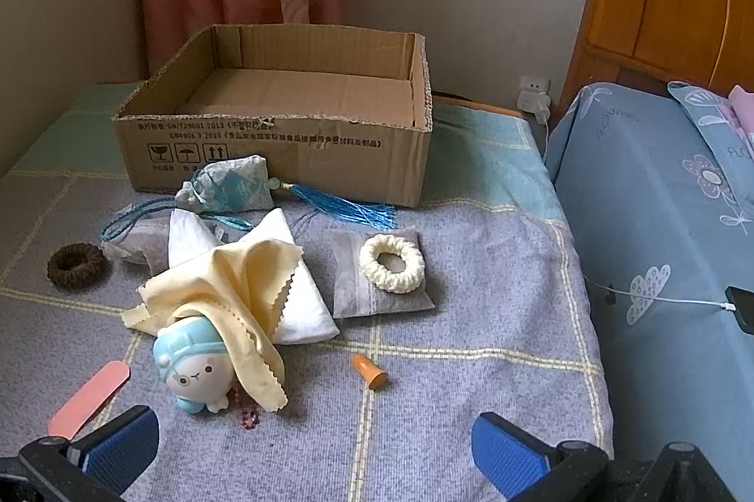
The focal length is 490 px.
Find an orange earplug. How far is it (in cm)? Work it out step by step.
Position in the image: (369, 370)
Endpoints: (358, 353), (382, 388)
Apparent size = √((382 - 358)² + (388 - 353)²) = 42 px
Real size ≈ 2.5 cm
Depth = focal length · real size / apparent size = 490 · 2.5 / 42 = 29.2 cm
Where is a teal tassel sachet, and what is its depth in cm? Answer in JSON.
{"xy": [229, 189], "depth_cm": 36.9}
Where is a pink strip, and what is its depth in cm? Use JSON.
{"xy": [88, 392], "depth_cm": 27.8}
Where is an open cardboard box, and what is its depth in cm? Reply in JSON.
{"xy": [281, 140], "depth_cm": 35.3}
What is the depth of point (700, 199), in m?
0.63
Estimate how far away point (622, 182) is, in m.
0.75
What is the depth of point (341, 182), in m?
0.38
